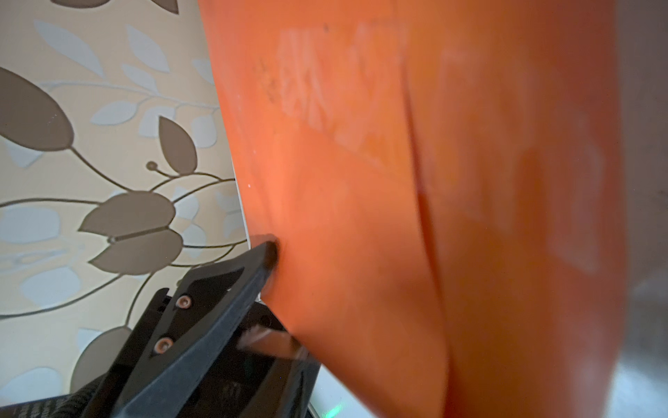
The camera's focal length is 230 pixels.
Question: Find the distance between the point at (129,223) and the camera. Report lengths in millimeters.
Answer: Maybe 445 mm.

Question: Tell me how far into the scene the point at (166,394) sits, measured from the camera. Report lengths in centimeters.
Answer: It's 9.4 cm away.

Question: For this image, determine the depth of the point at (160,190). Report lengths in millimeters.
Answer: Its depth is about 471 mm.

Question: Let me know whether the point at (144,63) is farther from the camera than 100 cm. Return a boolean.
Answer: false

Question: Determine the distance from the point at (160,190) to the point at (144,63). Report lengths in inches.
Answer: 8.9 in or so.

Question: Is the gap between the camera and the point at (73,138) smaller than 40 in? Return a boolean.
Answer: true

